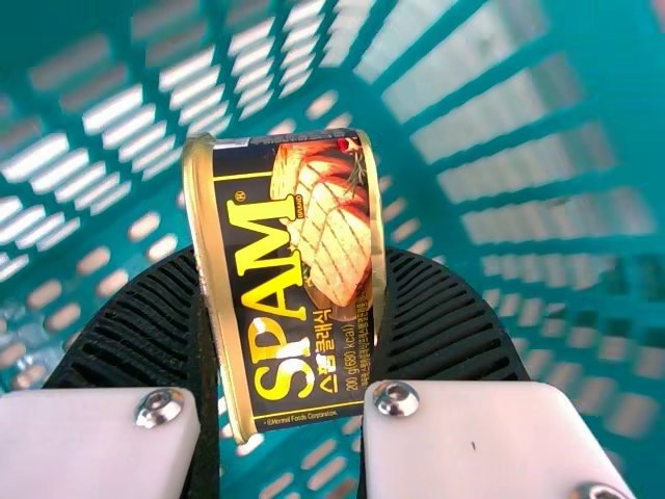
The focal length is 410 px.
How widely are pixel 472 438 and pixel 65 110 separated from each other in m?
0.162

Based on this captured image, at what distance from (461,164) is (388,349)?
0.198 metres

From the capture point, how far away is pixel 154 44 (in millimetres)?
141

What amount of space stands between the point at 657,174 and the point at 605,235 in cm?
4.3

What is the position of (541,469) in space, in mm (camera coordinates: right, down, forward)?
(30, 33, 58)

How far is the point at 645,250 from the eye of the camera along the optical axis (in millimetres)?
185

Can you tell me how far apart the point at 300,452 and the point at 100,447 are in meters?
0.237

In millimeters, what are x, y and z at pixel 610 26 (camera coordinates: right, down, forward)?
(102, -80, 148)

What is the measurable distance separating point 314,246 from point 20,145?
0.393 ft

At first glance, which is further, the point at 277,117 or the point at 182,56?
the point at 277,117

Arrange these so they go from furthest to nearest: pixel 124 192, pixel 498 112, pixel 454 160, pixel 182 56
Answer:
pixel 454 160, pixel 124 192, pixel 498 112, pixel 182 56

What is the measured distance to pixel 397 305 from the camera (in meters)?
0.103

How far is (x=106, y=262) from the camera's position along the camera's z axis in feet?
0.845

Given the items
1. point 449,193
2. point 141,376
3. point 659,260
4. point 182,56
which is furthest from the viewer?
point 449,193

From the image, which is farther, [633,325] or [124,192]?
[124,192]

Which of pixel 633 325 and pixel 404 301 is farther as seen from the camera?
pixel 633 325

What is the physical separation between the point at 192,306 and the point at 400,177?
0.226m

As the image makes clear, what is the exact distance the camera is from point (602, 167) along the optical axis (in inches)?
7.21

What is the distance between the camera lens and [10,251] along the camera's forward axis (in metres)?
0.206

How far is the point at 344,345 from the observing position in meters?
0.112

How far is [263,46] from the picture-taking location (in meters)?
0.191

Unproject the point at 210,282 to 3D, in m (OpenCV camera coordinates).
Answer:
(-0.031, 0.010, 0.103)

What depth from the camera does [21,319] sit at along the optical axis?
0.807 ft
